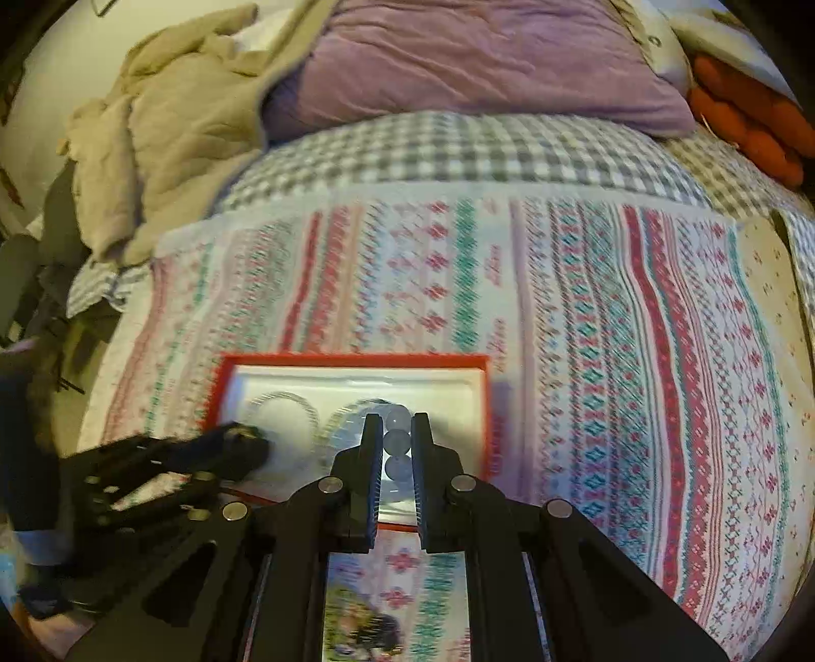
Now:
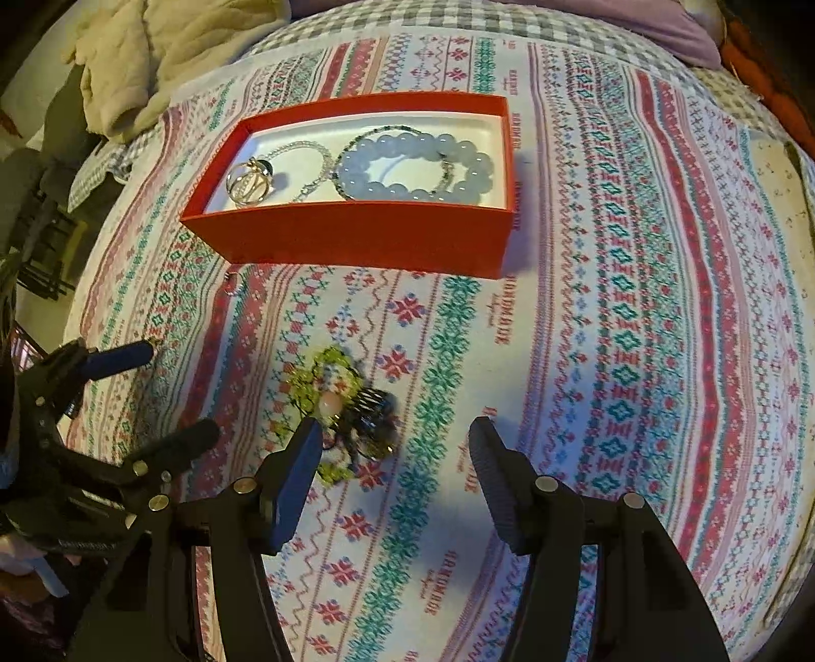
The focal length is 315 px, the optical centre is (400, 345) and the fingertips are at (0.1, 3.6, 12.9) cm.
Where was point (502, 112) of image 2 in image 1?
[482, 365]
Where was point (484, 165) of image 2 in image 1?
[465, 433]
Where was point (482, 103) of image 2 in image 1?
[462, 360]
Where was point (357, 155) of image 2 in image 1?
[343, 432]
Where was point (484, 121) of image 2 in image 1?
[464, 380]
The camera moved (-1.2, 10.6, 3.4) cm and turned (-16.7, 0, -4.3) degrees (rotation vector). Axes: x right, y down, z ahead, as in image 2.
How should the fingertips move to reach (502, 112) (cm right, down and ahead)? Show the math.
Match in image 1: (482, 365)
Lens distortion: too large to triangulate
Depth by eye ≈ 14.2 cm
Right of the camera ≈ 6.1 cm
Down from the camera ≈ -13.9 cm
Offset = (right, down, depth) - fingertips = (6.1, -13.9, 14.2) - (0.1, 3.6, 12.9) = (6.0, -17.5, 1.3) cm
If I closed now, would that point be between the fingertips? no
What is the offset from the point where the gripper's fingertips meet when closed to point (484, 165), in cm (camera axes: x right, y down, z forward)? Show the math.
Match in image 1: (465, 433)
Lens distortion: too large to triangulate
Depth by eye ≈ 14.4 cm
Right of the camera ≈ 4.5 cm
Down from the camera ≈ -9.6 cm
Offset = (right, down, depth) - fingertips = (4.5, -9.6, 14.4) - (0.1, 3.6, 12.9) = (4.4, -13.2, 1.5) cm
If I closed now, would that point be between the fingertips? no
